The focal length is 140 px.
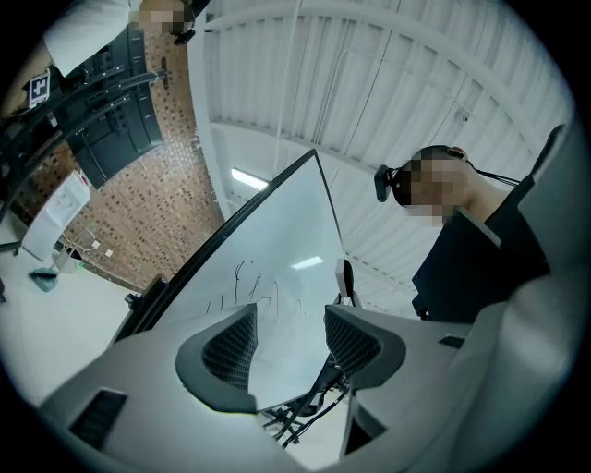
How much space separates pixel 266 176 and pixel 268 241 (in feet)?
6.921

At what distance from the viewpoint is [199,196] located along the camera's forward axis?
2320 millimetres

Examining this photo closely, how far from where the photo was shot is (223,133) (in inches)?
73.29

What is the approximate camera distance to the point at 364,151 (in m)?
1.318

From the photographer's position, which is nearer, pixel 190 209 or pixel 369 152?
pixel 369 152

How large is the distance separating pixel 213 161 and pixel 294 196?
260.4 centimetres

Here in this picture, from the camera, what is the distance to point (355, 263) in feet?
8.862

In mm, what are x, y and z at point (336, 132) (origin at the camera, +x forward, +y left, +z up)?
(1314, -492, 1108)

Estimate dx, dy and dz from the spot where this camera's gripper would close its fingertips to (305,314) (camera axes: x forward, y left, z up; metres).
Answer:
(0.370, -0.041, -0.258)

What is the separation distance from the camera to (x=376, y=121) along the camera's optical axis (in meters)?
1.040

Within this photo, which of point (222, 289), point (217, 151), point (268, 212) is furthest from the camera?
point (217, 151)

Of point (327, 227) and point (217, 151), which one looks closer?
point (327, 227)

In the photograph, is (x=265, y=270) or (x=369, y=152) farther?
(x=369, y=152)

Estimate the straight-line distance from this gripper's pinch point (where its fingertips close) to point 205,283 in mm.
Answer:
186

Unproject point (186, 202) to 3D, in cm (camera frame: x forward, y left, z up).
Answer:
(208.8, 187.5, 52.2)

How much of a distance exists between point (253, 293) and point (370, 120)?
5.618ft

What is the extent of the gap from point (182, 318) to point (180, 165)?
2402mm

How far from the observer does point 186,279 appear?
0.596 feet

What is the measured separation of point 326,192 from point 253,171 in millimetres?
2024

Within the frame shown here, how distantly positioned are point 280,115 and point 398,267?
306.9 centimetres

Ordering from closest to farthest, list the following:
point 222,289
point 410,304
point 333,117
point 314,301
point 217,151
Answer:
point 222,289 → point 314,301 → point 333,117 → point 217,151 → point 410,304

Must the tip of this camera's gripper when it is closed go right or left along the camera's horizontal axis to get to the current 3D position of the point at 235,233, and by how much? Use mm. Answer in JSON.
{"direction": "left", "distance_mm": 116}

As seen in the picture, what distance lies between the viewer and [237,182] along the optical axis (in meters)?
2.748

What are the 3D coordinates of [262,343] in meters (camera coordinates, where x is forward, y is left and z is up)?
(0.312, 0.079, -0.298)

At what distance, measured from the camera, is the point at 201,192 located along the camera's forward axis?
7.623 feet

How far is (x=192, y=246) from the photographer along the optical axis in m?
2.675

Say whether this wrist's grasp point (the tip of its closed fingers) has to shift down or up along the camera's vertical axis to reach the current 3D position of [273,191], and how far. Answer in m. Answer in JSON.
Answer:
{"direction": "up", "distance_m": 0.151}
